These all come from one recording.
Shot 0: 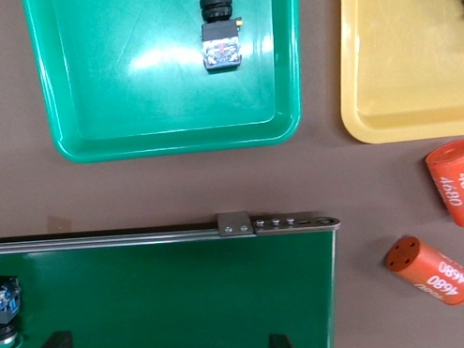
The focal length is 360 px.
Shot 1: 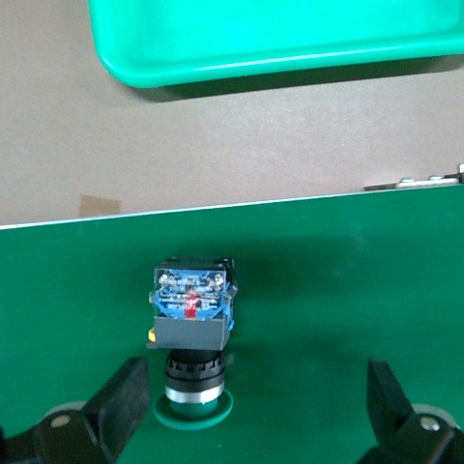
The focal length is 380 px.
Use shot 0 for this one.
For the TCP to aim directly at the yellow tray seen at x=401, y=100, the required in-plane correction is 219 mm to the right and 150 mm up.
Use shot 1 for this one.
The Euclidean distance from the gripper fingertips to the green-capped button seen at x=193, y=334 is 34 mm.
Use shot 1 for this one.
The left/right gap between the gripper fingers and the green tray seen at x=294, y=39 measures 17 mm to the right.
